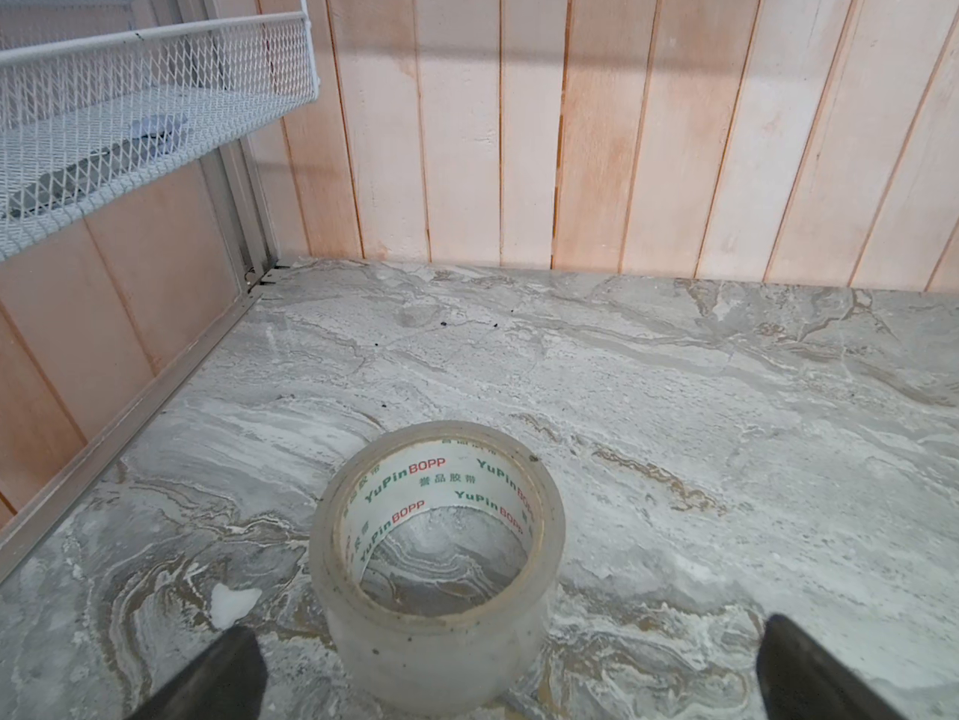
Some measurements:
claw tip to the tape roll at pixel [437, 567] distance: 14.0 cm
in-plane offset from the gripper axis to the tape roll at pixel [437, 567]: left: 3.2 cm and down: 9.3 cm
